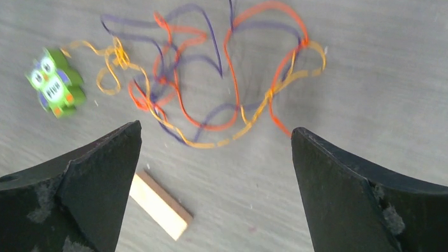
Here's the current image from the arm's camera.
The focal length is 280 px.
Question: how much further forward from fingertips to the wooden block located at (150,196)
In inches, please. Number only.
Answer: 0.8

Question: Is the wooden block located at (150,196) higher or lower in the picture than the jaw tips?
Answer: lower

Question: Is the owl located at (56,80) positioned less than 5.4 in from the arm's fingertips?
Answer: no

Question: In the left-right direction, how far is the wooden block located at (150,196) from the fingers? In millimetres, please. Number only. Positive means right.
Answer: -69

